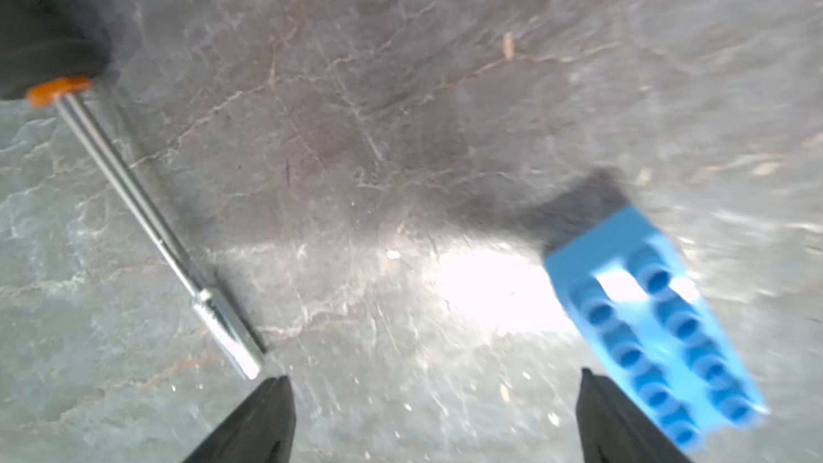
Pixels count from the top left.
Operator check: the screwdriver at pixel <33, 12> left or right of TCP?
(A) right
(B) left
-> B
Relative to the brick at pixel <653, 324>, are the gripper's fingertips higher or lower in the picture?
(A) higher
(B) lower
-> B
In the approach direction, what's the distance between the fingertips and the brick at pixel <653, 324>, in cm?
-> 1.3 cm
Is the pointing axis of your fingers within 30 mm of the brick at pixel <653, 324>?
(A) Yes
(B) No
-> B
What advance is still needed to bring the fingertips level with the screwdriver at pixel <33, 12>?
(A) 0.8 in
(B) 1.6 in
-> B
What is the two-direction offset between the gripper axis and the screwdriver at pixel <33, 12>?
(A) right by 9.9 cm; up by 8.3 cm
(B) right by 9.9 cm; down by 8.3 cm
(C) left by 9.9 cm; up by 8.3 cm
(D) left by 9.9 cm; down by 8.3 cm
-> C
